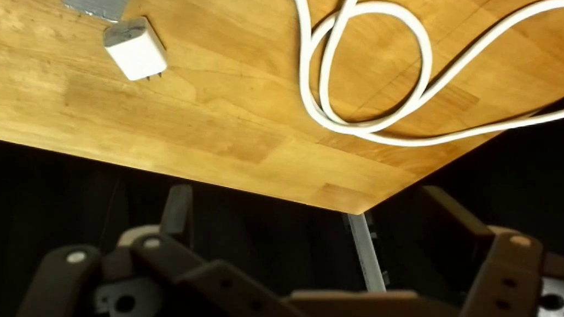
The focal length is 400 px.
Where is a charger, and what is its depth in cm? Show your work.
Position in the image: (135, 48)
Edges: (114, 61), (157, 36)
Apparent size = sqrt((157 - 114)^2 + (61 - 36)^2) = 50 px
Actual size: about 4.4 cm
Distance = focal length * actual size / apparent size = 400 * 4.4 / 50 = 35.2 cm
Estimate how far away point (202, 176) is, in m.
0.596
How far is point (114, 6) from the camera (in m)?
0.339
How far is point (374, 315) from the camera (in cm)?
8.8
